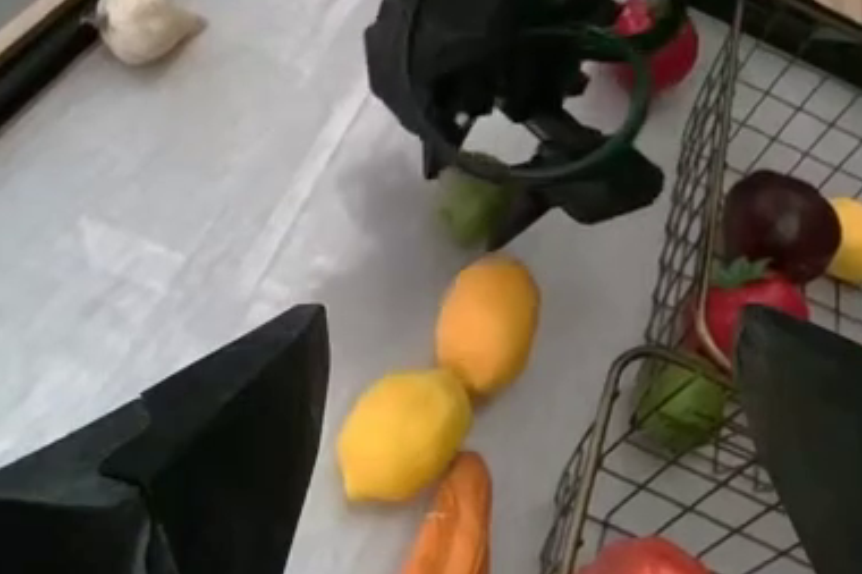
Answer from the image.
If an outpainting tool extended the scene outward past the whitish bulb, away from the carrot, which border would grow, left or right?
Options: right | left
left
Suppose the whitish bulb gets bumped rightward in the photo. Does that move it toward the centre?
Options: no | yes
yes
